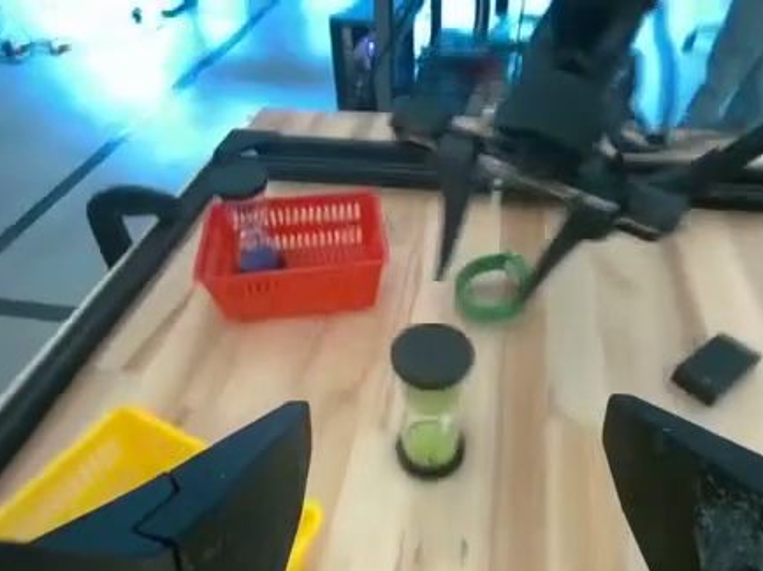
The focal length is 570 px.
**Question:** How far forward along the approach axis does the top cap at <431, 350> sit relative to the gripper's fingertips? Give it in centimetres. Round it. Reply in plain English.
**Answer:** Counting only the direction the gripper points, the top cap at <431, 350> is ahead of the jaw tips by 20 cm.

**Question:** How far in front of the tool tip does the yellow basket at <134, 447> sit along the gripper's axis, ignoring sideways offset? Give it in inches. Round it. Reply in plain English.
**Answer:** The forward distance from the fingertips along the tool axis to the yellow basket at <134, 447> is 8 in.

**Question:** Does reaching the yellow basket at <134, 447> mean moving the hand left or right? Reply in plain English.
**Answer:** With the gripper as reference, the yellow basket at <134, 447> sits to the left.

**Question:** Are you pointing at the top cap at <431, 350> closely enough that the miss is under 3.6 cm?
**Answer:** No

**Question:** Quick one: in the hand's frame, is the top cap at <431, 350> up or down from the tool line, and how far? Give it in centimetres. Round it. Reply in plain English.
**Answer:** The gripper's vertical error to the top cap at <431, 350>, expressed in its own frame, is 7 cm down.

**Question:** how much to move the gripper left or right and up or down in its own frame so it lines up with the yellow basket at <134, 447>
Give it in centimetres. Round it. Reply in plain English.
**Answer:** The alignment correction needed for the yellow basket at <134, 447> in the gripper frame is 18 cm to the left and 14 cm down.

